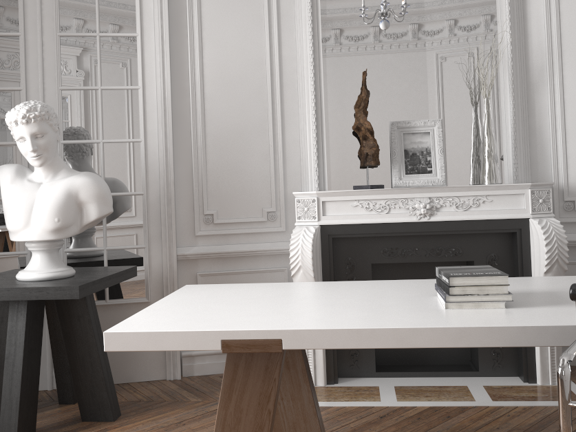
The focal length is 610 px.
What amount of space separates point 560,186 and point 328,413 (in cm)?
202

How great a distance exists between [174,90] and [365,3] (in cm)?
136

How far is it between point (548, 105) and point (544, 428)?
1975 mm

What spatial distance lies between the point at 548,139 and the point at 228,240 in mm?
2142

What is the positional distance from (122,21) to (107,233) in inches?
52.4

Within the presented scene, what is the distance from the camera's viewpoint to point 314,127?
392cm

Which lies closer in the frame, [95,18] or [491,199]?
[491,199]

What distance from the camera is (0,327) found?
3.24 meters

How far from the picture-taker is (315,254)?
11.6 feet

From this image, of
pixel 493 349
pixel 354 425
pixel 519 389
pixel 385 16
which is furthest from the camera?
pixel 385 16

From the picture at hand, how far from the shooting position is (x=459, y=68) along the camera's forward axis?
3845 millimetres

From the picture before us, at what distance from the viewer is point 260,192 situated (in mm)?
3993

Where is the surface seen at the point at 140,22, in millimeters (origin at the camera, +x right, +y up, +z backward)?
(-927, 1219, -3766)

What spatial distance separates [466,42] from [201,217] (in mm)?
2043

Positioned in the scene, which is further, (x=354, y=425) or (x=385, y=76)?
(x=385, y=76)

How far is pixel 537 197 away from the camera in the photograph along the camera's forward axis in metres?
3.46

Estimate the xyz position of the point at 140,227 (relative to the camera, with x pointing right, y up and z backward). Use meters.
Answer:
(-0.93, -0.07, -3.82)

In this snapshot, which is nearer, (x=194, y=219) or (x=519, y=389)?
(x=519, y=389)

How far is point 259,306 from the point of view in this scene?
2151 millimetres

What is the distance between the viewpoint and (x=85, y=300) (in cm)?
319

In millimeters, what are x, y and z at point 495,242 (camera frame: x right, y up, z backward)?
(1229, -156, -3620)

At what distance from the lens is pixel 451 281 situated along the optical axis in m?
1.96

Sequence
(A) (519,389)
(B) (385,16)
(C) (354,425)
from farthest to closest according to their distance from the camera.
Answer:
1. (B) (385,16)
2. (A) (519,389)
3. (C) (354,425)
